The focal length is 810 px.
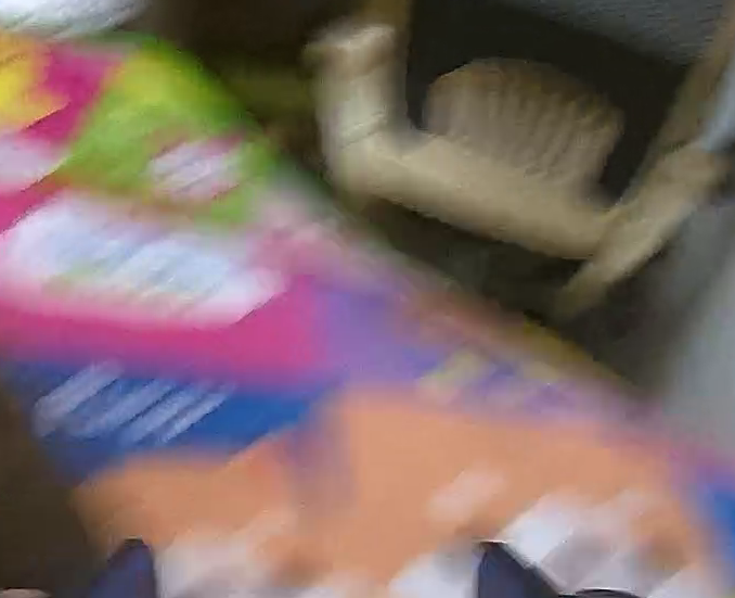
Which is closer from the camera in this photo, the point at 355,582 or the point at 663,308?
the point at 355,582

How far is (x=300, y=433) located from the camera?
33.1 cm

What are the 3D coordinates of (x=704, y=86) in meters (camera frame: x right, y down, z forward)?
(0.390, -0.250, 0.859)

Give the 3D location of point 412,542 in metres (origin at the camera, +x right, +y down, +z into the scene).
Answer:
(0.017, 0.090, 0.293)

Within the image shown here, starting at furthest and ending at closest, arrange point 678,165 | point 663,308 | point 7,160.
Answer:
point 663,308 → point 678,165 → point 7,160

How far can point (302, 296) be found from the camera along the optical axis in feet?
1.396

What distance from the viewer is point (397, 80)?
3.058 feet

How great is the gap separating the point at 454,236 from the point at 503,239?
2.34 inches

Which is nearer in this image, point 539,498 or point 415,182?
point 539,498

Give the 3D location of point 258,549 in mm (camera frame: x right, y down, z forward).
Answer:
(-38, 88, 273)

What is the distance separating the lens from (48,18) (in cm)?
95.4

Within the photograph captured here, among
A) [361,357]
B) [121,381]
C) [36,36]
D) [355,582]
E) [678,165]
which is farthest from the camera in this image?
[678,165]

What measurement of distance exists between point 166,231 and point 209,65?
3.690ft

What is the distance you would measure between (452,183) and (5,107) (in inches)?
18.96

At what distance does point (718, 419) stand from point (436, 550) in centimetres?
67.4

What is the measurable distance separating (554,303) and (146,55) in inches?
21.93

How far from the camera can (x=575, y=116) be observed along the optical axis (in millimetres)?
898

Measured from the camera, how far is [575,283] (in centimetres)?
91.7

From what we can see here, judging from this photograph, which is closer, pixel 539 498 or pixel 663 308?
pixel 539 498

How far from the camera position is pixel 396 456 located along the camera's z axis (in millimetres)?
333

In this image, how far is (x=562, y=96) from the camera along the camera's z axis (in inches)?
35.28

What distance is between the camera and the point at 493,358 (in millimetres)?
436

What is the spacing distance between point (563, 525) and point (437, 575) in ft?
0.226
